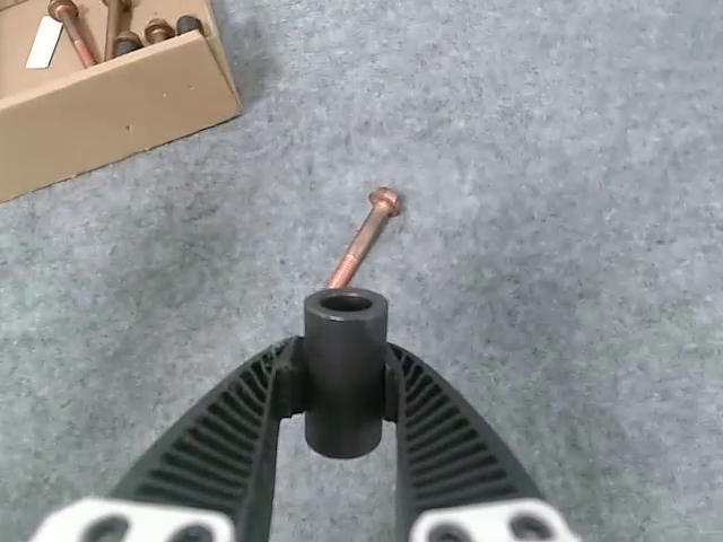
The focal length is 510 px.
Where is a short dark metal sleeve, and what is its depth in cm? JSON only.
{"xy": [345, 318], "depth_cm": 11.4}
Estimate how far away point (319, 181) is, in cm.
31.8
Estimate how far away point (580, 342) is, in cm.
26.9
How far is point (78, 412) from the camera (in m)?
0.276
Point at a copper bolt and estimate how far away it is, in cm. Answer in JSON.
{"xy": [385, 200], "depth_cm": 29.2}
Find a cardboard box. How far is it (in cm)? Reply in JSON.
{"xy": [71, 119], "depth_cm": 29.4}
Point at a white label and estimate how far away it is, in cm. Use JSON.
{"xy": [49, 31], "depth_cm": 38.3}
